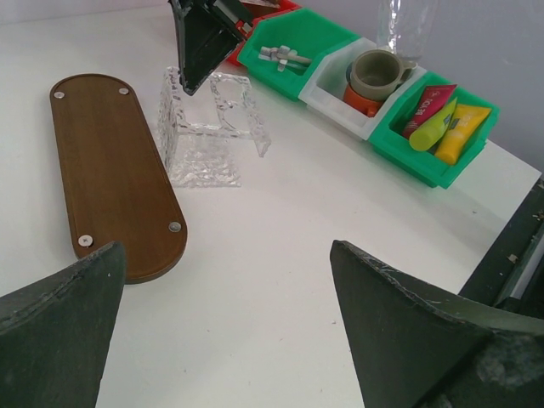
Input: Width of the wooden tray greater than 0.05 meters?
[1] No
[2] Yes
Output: [2]
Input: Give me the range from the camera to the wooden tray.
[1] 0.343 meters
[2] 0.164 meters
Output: [1]
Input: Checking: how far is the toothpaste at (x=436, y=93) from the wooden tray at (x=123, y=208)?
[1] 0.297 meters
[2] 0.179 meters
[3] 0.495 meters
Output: [3]
